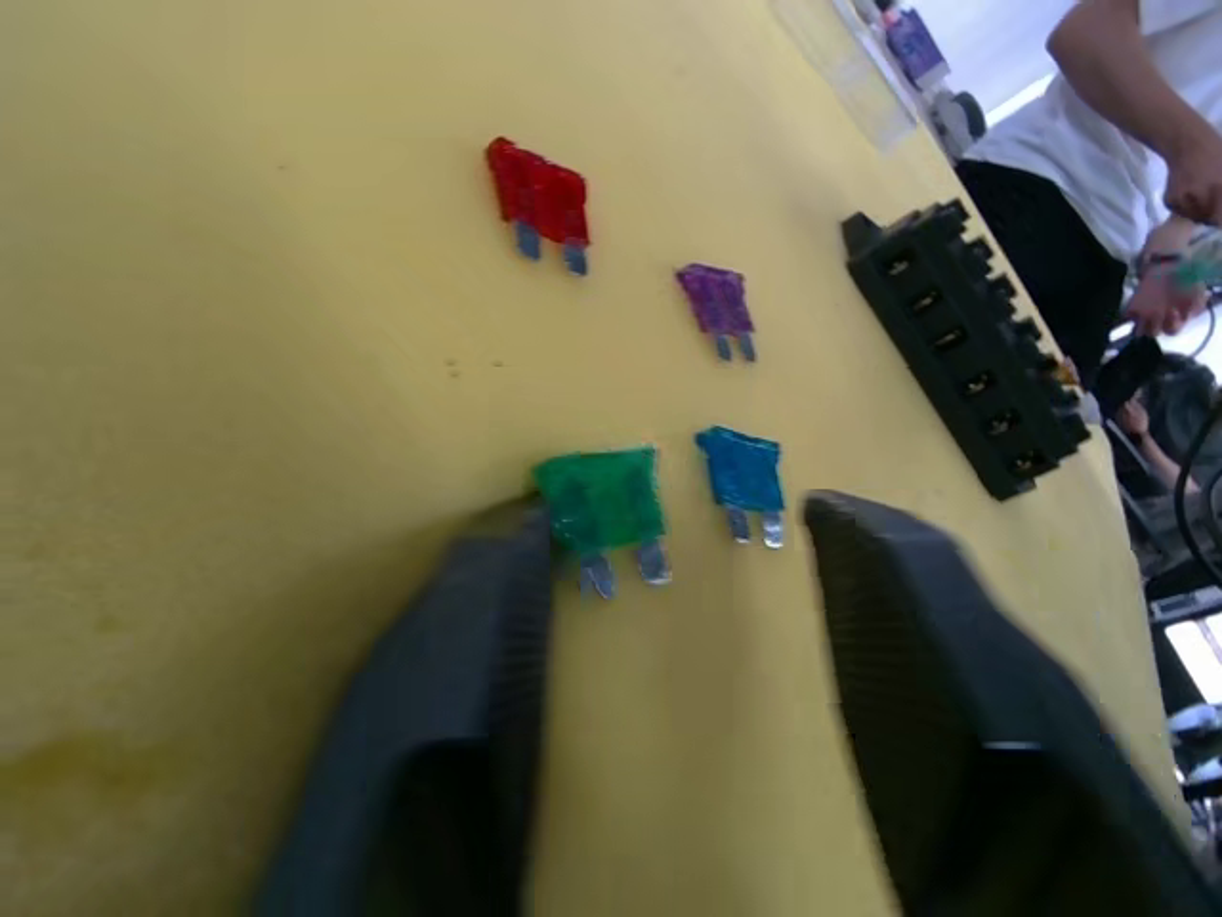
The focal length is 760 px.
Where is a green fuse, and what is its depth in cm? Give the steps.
Location: (600, 495)
Edges: (593, 453), (610, 597)
Size in pixels = sqrt((610 - 593)^2 + (597 - 453)^2) = 145 px
Actual size ≈ 1.9 cm
Distance from the camera = focal length * actual size / size in pixels = 760 * 1.9 / 145 = 10.0 cm
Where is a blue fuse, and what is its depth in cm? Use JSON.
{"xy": [745, 478], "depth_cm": 12.9}
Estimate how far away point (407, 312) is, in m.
0.092
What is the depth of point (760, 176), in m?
0.213
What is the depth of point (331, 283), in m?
0.085
